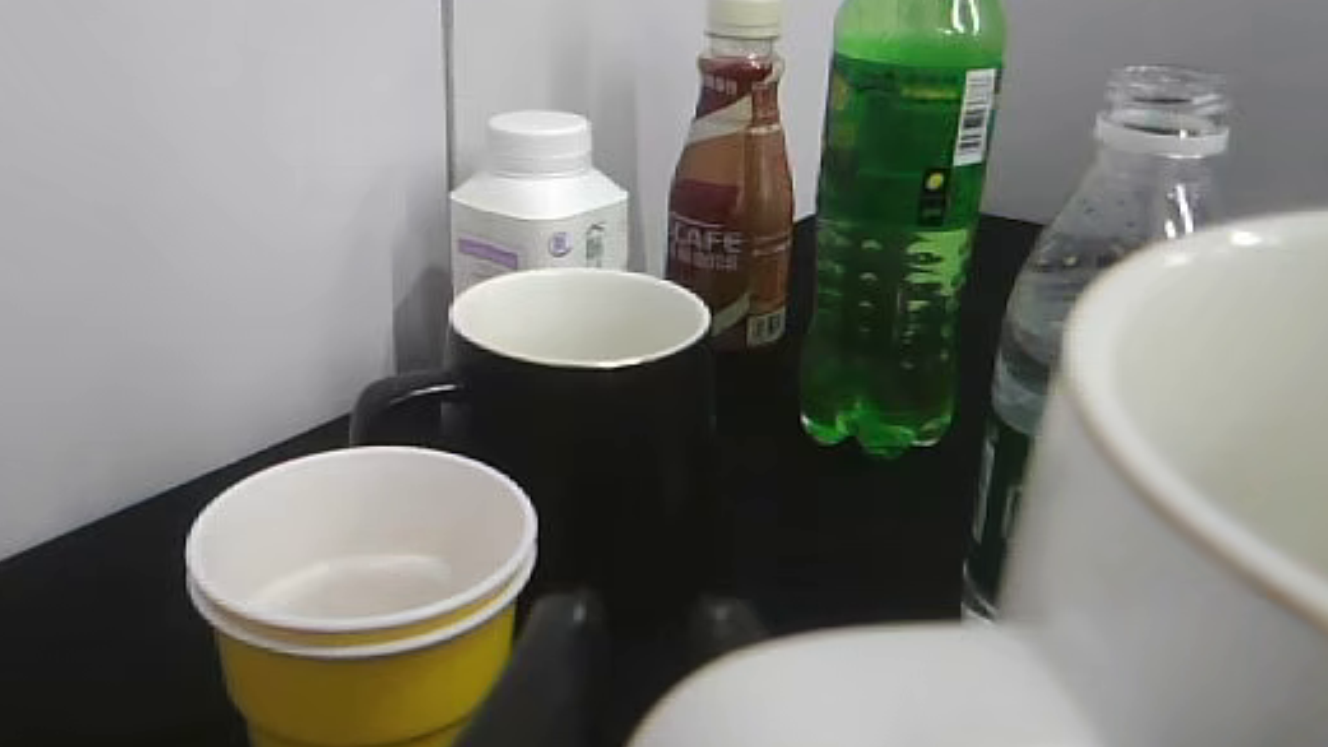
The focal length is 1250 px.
- If this photo were mirrored left-to-right, would the bright green soda bottle at x=916, y=62 appear on the right or left of the white jar?
- left
- If the white jar's image x-coordinate (increasing rightward) were mistakenly reported using the bright green soda bottle at x=916, y=62's, would the value be too small or too large?
- too large
